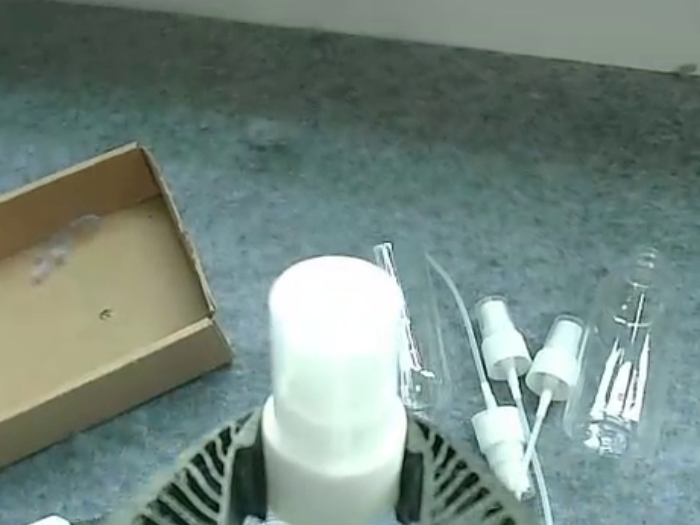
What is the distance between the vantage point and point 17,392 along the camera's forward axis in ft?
1.244

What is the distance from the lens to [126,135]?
499mm

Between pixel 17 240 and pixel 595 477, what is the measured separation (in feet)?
1.183

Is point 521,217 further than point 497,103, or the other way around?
point 497,103

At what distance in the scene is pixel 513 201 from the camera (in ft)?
1.372

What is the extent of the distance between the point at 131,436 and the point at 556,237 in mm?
261

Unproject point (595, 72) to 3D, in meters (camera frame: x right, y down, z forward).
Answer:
(0.169, -0.130, 0.475)

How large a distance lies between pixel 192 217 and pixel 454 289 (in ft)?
0.578

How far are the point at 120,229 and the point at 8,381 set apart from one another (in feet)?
0.372

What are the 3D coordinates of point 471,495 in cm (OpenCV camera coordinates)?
(1.8, 3.5, 10.1)

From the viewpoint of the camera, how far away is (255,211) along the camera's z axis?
0.440m

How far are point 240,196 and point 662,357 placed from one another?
269 mm

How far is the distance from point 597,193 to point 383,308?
1.153ft

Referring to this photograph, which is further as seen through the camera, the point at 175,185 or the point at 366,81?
the point at 366,81

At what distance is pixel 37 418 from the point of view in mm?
331

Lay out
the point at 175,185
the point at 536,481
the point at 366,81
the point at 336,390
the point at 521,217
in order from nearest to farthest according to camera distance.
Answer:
the point at 336,390 → the point at 536,481 → the point at 521,217 → the point at 175,185 → the point at 366,81

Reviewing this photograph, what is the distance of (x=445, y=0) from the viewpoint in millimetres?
483

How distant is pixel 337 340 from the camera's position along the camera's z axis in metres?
0.095

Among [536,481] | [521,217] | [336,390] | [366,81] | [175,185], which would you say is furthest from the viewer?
[366,81]

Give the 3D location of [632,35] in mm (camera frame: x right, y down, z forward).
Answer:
(185, -148, 455)

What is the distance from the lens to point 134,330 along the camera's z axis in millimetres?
394

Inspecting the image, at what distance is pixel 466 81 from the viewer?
0.487m

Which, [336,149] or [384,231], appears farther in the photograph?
[336,149]
